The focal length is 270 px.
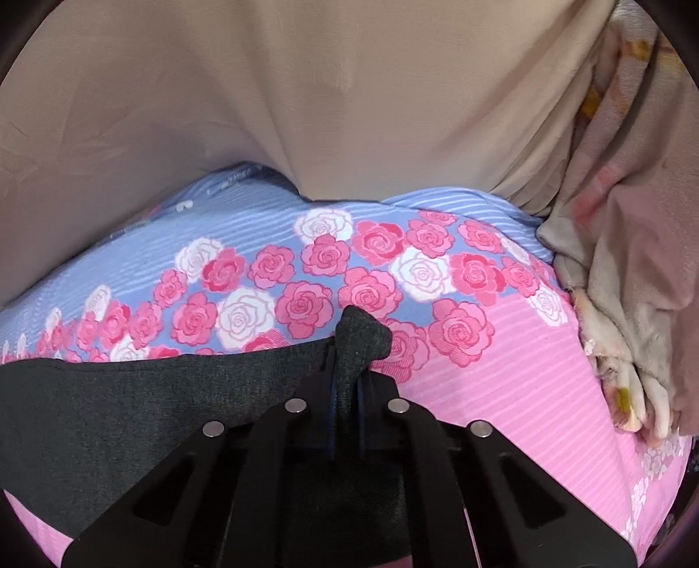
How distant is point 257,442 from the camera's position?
0.199 ft

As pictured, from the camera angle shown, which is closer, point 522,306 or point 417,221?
point 522,306

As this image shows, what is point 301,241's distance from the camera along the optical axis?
6.62 inches

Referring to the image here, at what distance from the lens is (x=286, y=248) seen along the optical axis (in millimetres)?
166

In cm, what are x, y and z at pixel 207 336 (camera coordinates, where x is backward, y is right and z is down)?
(-13.3, -7.8, 2.9)

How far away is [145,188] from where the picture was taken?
6.95 inches

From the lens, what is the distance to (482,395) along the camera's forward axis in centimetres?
10.9

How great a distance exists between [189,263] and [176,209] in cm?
8.1

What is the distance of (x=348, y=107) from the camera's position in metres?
0.129

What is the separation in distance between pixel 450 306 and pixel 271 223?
12.8cm

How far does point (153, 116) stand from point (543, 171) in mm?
323

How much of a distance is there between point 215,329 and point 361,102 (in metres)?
0.152

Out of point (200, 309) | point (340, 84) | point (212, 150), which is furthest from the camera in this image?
point (212, 150)

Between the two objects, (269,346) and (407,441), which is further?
(269,346)

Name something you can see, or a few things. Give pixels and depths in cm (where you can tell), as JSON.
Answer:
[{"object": "beige curtain", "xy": [305, 88], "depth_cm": 11.5}, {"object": "crumpled fleece blanket", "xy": [624, 284]}, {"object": "dark grey pants", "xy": [130, 406]}]

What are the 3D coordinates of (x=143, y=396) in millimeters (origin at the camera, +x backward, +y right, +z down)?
(-106, -113, 61)

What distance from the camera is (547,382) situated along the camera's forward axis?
0.108 meters

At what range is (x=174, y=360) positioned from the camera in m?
0.120
